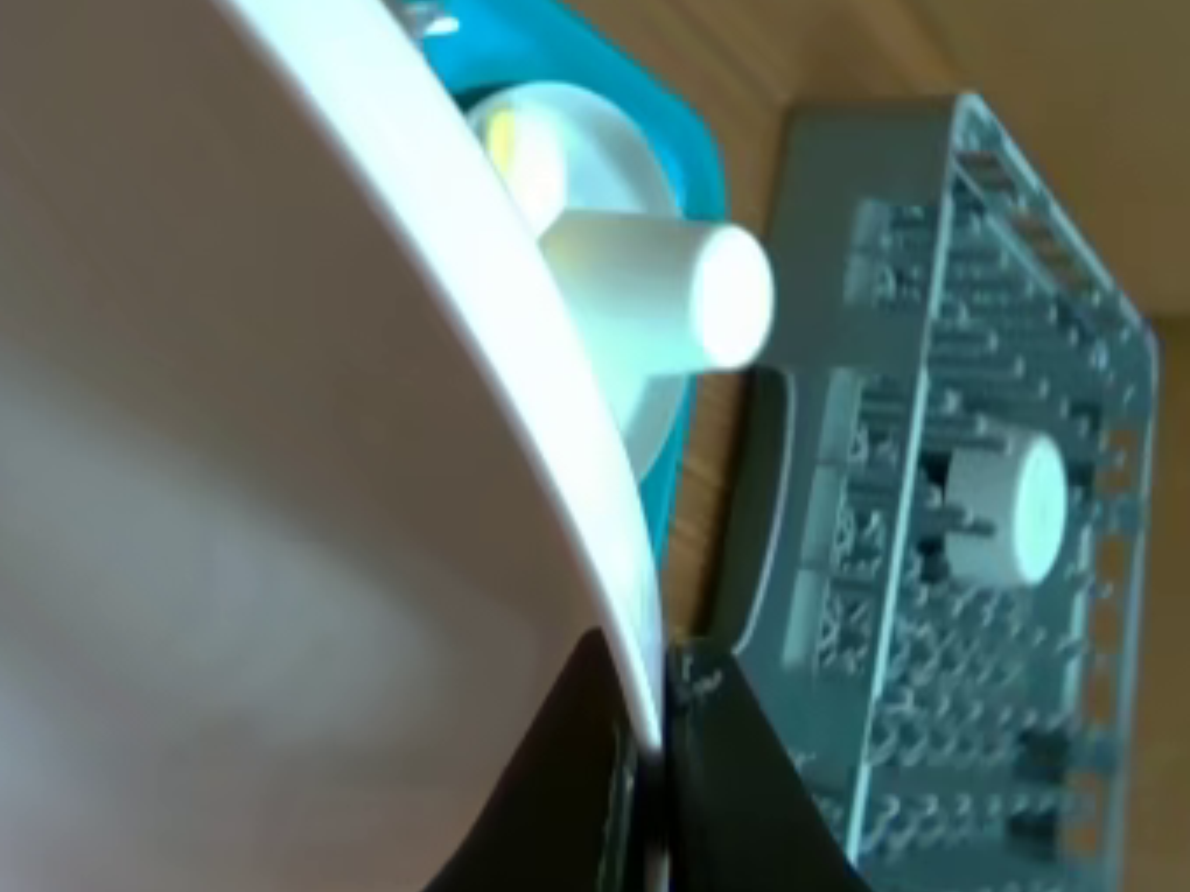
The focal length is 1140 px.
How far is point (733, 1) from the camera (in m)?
0.62
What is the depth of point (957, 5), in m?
0.80
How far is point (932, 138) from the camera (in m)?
0.61
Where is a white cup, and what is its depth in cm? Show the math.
Location: (666, 278)
Edges: (650, 376), (662, 219)
Size in the image = √((662 - 650)² + (376 - 219)²) = 157 px
Actual size ≈ 6.3 cm
Distance from the camera = focal length · actual size / size in the image = 1140 · 6.3 / 157 = 45.7 cm
